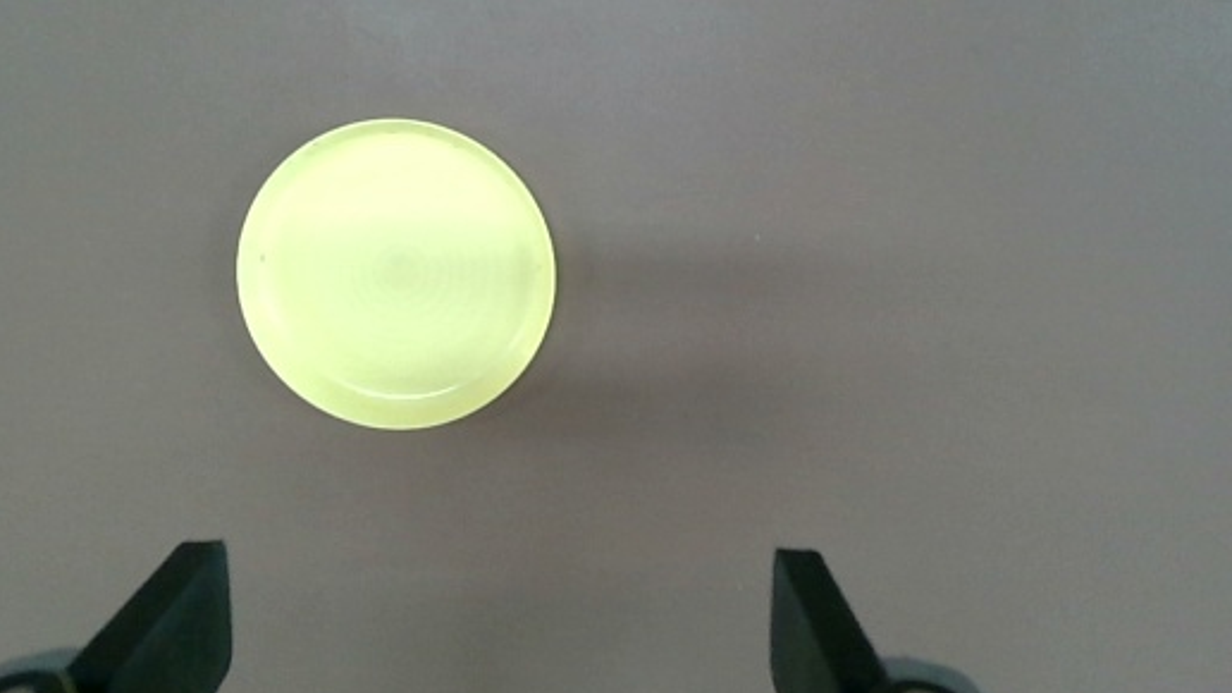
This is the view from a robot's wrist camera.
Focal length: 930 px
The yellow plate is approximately 0.186 meters in width.
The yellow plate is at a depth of 0.553 meters.
